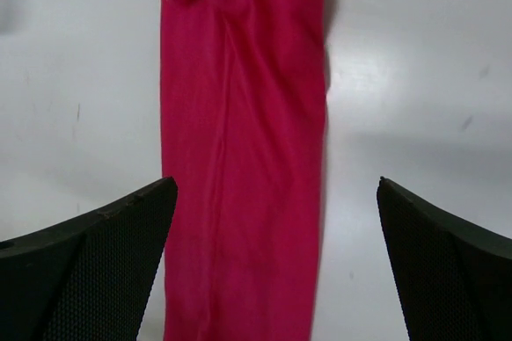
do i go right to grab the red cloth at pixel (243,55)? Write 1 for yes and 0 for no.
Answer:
0
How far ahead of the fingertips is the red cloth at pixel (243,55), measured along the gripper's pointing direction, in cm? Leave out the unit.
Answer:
16.5
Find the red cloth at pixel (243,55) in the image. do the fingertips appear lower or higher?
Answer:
lower
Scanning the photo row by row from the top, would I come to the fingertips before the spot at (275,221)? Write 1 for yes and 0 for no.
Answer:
1
